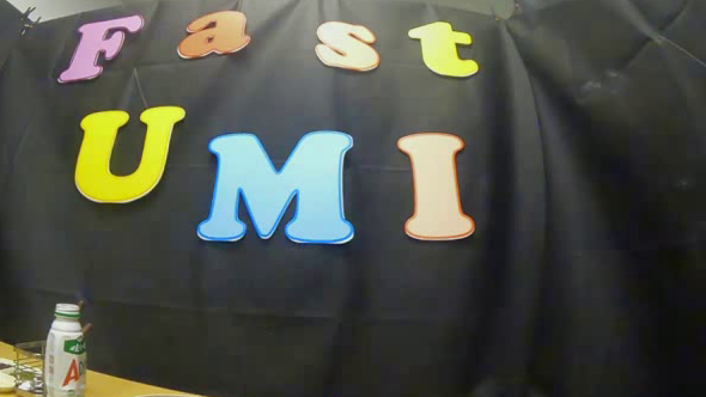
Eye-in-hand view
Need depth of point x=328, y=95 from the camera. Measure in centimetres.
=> 96.8
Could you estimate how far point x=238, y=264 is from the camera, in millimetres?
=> 790
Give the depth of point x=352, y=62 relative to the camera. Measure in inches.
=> 40.0
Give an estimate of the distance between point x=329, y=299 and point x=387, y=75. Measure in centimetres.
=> 68.1
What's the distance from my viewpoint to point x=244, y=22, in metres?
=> 1.066
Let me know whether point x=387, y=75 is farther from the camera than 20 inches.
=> Yep.
